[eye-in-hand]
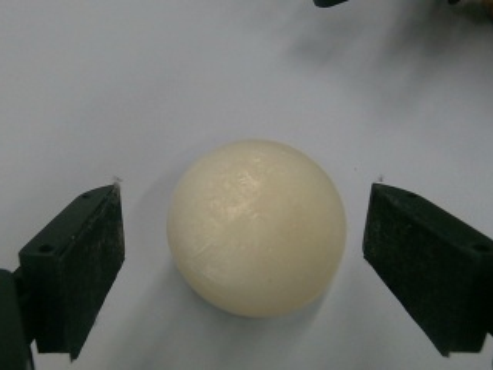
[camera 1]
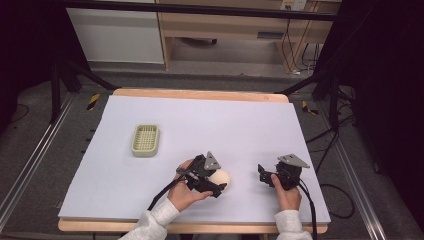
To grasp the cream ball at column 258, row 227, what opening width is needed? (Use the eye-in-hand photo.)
approximately 61 millimetres
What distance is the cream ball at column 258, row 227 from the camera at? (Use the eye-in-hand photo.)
approximately 112 millimetres
